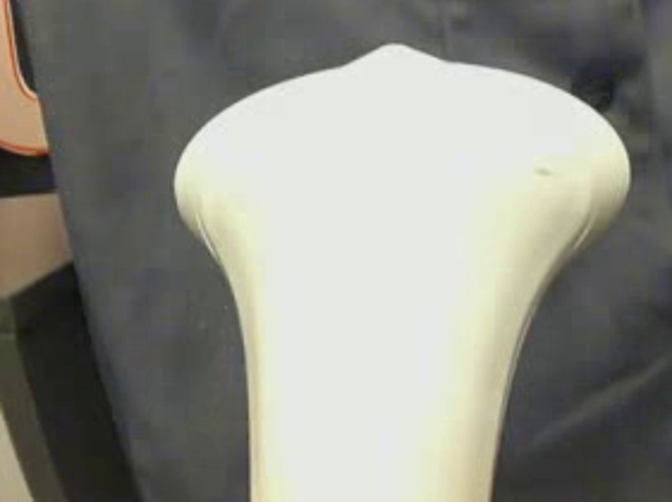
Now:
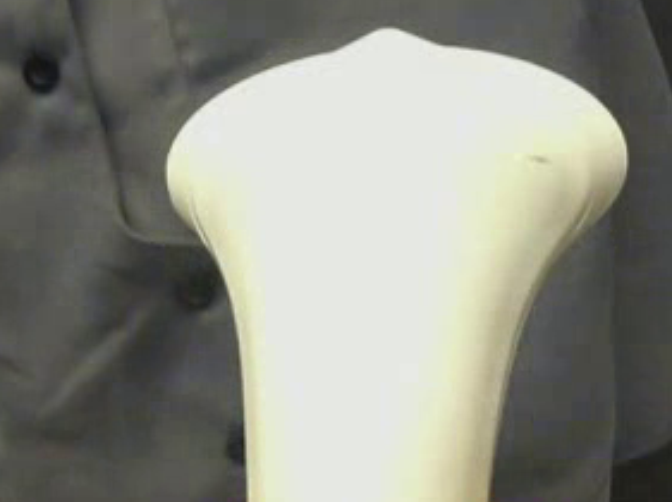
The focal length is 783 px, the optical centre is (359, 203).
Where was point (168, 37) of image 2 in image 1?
out of view
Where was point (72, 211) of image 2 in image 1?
[611, 243]
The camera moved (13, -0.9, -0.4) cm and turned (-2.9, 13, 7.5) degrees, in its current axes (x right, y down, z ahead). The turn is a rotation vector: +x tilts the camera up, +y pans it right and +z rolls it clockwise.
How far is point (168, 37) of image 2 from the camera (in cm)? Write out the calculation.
Match in image 1: out of view, so can't triangulate
Estimated depth ≈ 26.9 cm
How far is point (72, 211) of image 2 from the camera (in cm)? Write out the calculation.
Match in image 1: (611, 243)
Lens distortion: too large to triangulate
Estimated depth ≈ 27.1 cm
